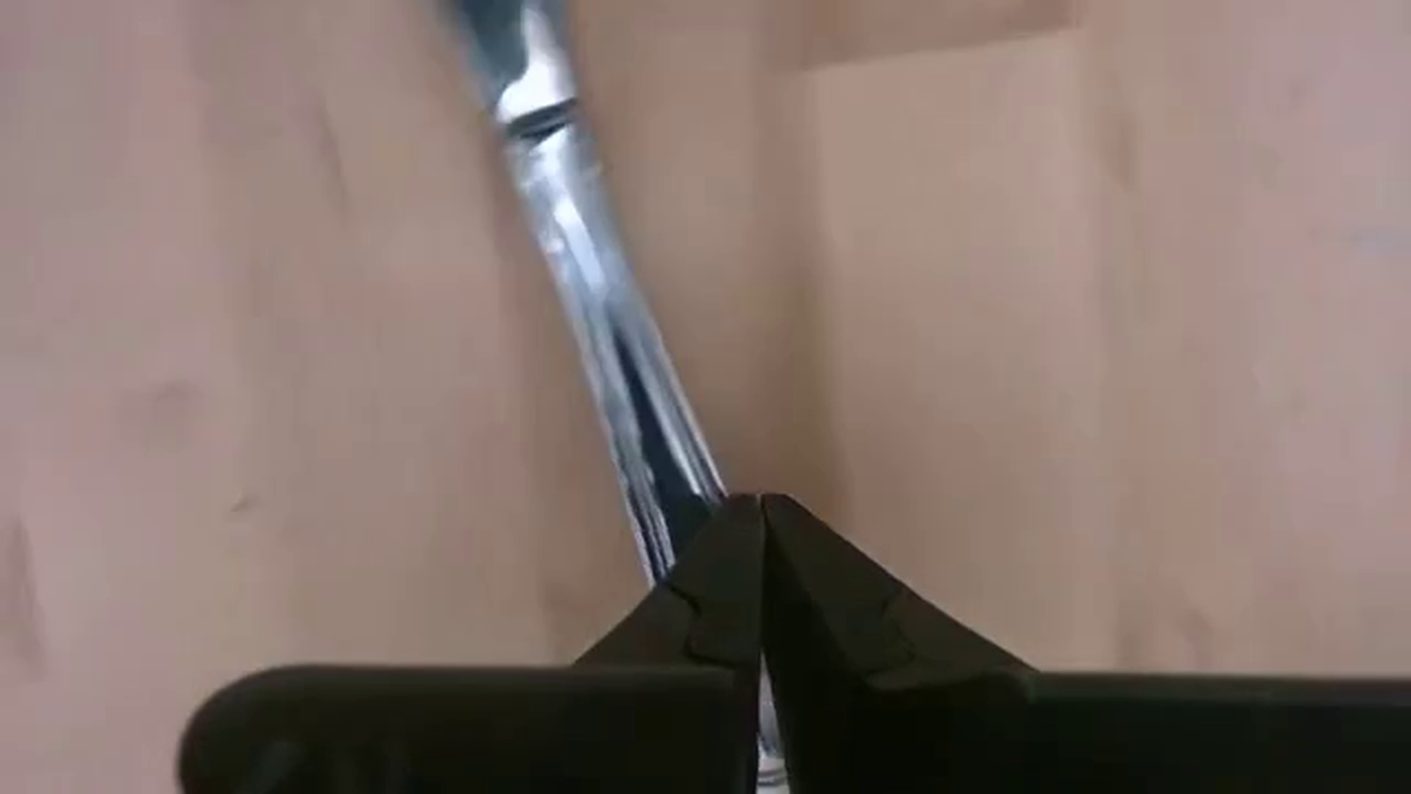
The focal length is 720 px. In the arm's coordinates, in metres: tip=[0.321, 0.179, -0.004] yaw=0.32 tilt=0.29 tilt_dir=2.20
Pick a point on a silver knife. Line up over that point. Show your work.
Silver knife: pixel (653, 486)
Going straight down, the gripper lands at: (768, 513)
Gap right in the picture ≈ -0.018 m
Gap up in the picture ≈ 0.004 m
Picture right, in the arm's axes = (cos(yaw), sin(yaw)) = (cos(0.32), sin(0.32)) = (0.949, 0.315)
Picture up, in the arm's axes = (-sin(yaw), cos(yaw)) = (-0.315, 0.949)
Move = gap right × picture right + gap up × picture up = -0.018 × (0.949, 0.315) + 0.004 × (-0.315, 0.949) = (-0.018, -0.002) m
Target = tip + move = (0.321, 0.179) + (-0.018, -0.002) = (0.303, 0.177) m
Distance to move = √((-0.018)² + (-0.002)²) = 0.018 m
Lined up before the move (within 0.02 m)? 0.018 < 0.02, so yes
